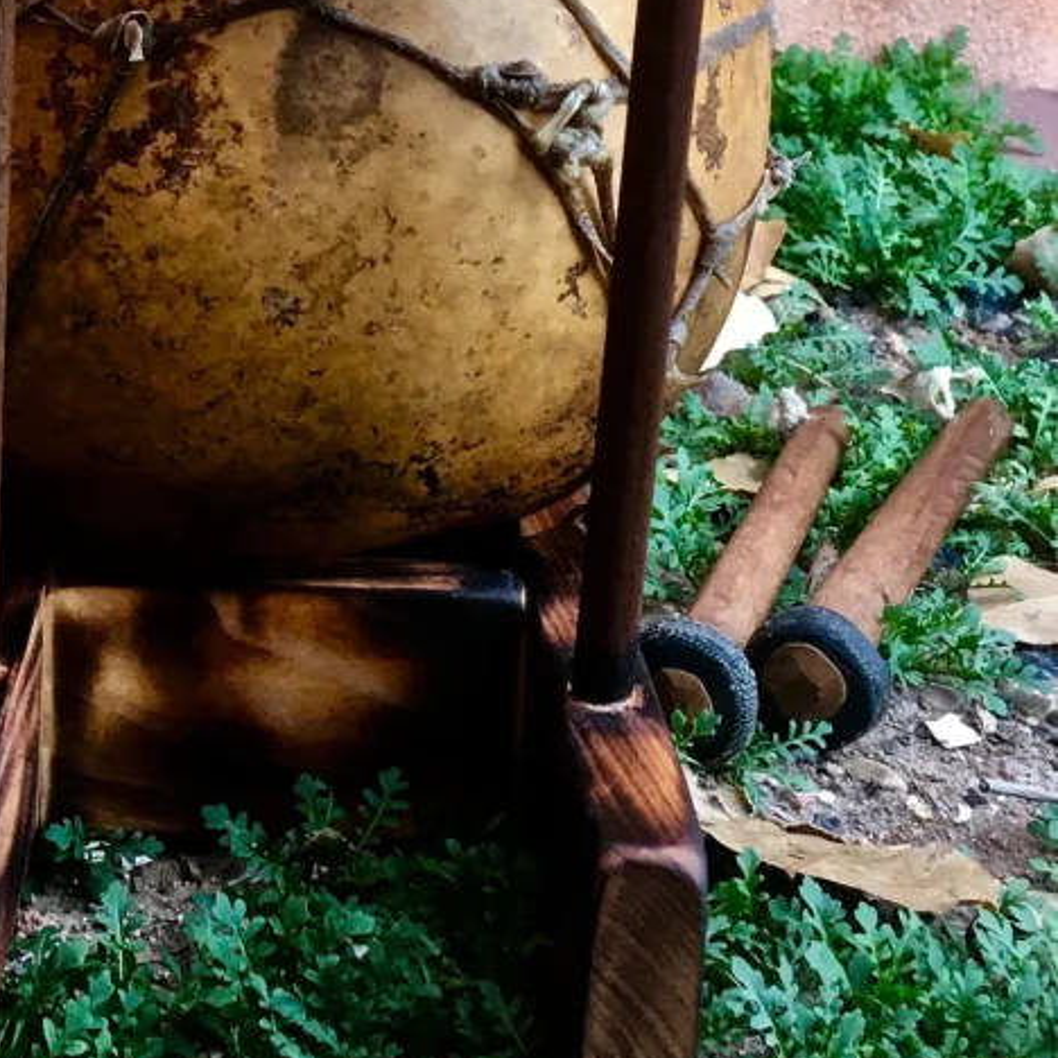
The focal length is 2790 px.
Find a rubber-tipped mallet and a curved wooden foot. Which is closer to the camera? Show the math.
Rubber-tipped mallet: pixel (866, 584), depth ≈ 117.5 cm
Curved wooden foot: pixel (613, 862), depth ≈ 86.4 cm
Comparison: 86.4 < 117.5
Answer: curved wooden foot
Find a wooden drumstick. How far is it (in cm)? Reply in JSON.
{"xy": [744, 593], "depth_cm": 113.5}
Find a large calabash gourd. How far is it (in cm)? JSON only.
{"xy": [270, 150], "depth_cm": 90.1}
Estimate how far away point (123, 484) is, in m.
0.949
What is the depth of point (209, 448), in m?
0.929
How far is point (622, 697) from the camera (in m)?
0.933
